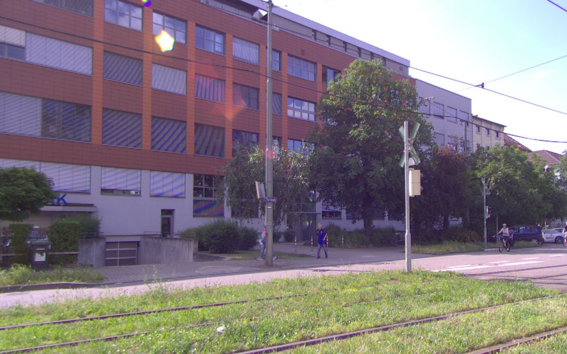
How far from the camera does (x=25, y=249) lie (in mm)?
15086

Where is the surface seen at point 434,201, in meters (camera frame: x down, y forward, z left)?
(1.90, 32.27, -12.37)

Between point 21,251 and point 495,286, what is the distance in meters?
15.4

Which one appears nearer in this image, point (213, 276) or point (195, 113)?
point (213, 276)

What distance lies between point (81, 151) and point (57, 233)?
1658 centimetres

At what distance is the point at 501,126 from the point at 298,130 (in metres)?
45.1

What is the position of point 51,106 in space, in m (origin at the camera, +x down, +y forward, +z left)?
(-4.70, 30.11, 16.11)

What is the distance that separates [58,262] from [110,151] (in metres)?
17.8

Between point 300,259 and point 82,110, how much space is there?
22431mm

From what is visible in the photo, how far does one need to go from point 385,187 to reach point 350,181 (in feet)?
9.16

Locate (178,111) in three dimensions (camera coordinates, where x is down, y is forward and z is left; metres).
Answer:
(-5.19, 35.17, 8.66)

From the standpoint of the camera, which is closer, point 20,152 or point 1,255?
point 1,255

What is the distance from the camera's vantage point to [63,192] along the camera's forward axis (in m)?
29.8

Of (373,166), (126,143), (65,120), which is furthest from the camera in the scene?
(126,143)

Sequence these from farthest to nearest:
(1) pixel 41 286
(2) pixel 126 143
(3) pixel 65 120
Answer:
1. (2) pixel 126 143
2. (3) pixel 65 120
3. (1) pixel 41 286

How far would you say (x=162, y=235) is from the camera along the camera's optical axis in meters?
28.0

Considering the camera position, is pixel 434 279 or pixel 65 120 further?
pixel 65 120

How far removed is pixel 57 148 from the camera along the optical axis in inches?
1175

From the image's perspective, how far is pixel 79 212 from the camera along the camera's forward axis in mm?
26374

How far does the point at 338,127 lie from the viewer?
29.3 m

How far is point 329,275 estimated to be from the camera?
420 inches

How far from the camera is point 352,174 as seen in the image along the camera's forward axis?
2849 cm

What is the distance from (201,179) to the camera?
36036mm
